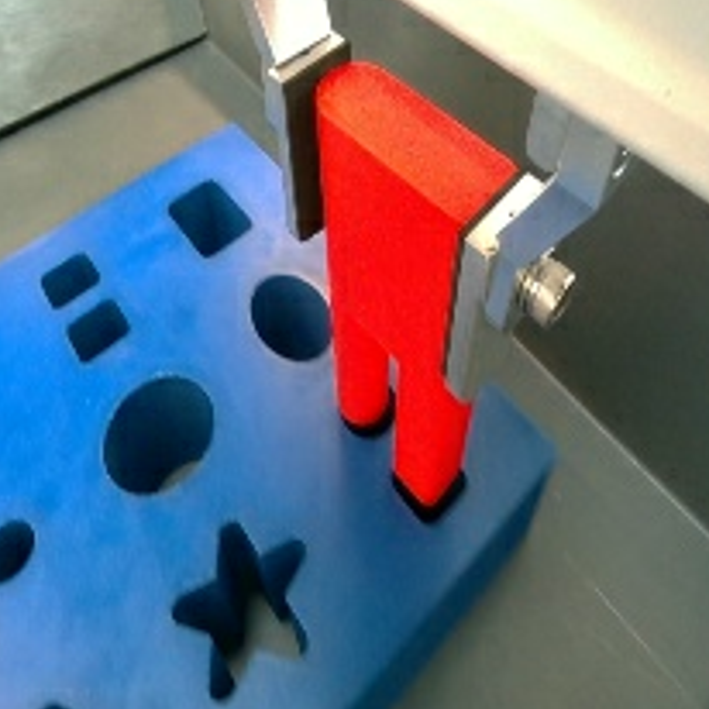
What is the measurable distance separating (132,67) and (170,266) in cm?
25.3

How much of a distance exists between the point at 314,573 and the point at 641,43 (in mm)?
149

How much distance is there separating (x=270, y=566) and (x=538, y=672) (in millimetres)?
111

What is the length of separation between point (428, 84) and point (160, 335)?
6.88 inches

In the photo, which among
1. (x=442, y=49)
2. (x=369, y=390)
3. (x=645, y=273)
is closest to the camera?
(x=369, y=390)

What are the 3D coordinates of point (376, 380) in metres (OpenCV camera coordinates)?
(0.008, 0.007, 0.186)

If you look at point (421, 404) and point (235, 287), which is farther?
point (235, 287)

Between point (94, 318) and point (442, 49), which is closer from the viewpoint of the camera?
point (94, 318)

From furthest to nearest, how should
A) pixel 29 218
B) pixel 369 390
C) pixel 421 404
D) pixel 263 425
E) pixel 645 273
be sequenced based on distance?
pixel 29 218 → pixel 645 273 → pixel 263 425 → pixel 369 390 → pixel 421 404

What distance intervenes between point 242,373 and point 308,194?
0.09 m

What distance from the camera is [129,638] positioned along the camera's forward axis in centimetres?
17.1

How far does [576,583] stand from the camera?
0.22 metres

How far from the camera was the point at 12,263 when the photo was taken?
10.40 inches

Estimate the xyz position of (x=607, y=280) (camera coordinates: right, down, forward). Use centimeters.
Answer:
(11.8, -2.6, 24.7)

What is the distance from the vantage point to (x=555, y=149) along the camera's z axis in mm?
93

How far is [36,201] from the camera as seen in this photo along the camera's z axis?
1.213 ft

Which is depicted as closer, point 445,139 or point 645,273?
point 445,139

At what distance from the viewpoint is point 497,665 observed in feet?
0.69

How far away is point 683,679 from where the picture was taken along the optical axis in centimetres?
20.2

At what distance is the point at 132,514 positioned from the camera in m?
0.19

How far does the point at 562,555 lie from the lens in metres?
0.23

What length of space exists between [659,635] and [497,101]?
0.640ft

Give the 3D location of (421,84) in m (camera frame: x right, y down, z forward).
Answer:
(0.038, -0.113, 0.302)
